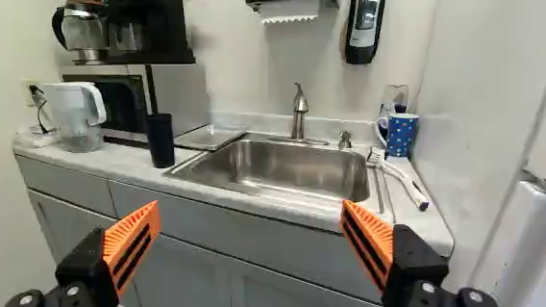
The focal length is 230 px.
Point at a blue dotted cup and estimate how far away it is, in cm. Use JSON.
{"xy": [403, 124], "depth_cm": 74.6}
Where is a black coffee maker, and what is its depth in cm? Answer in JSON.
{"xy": [144, 1], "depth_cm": 78.6}
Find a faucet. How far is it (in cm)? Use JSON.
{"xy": [300, 105], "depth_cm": 95.7}
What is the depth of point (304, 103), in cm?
95.1
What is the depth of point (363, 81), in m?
0.886
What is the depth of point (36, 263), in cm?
108.2
